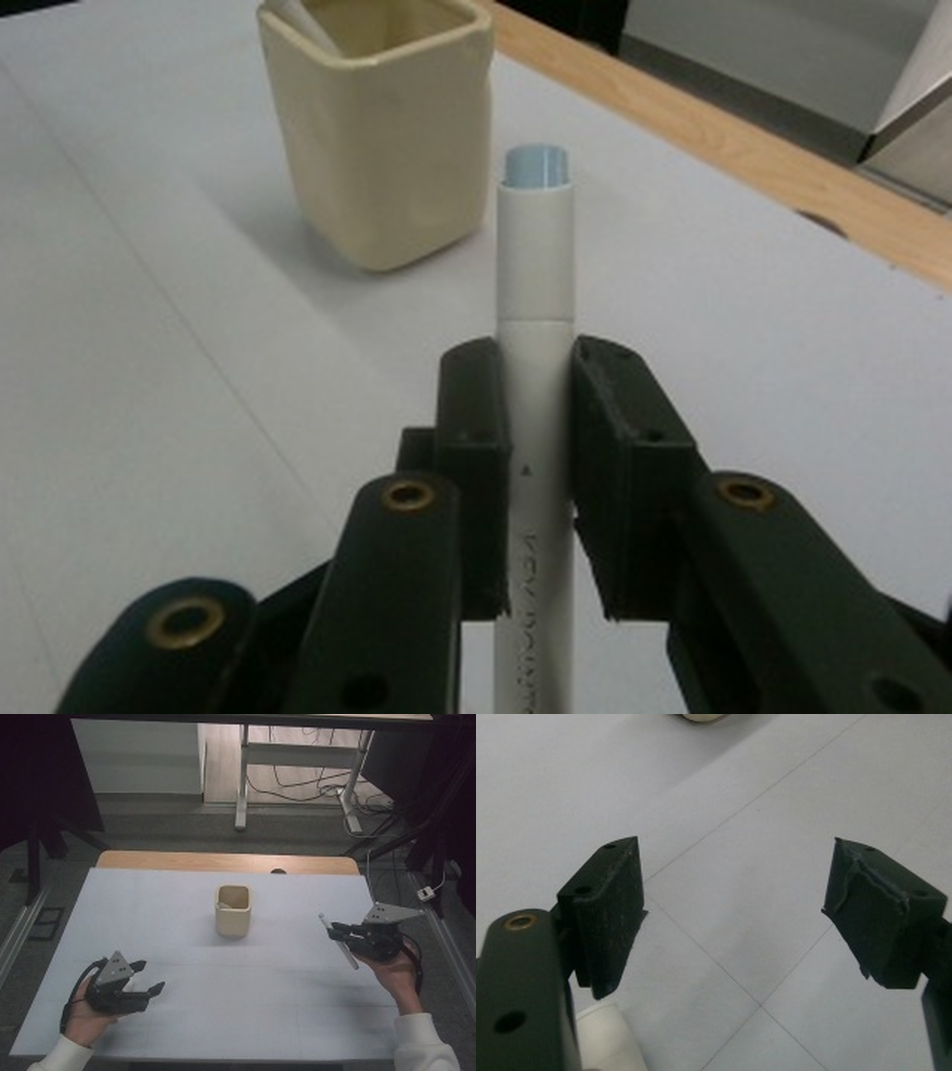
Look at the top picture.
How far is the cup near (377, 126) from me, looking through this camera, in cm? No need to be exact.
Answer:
About 25 cm
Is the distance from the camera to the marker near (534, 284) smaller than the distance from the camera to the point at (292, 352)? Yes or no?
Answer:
Yes
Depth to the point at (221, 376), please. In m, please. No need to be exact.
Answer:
About 0.27 m
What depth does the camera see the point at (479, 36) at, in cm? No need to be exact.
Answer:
About 25 cm
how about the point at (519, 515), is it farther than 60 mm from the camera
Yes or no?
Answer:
Yes
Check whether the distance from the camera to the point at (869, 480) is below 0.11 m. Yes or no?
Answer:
No
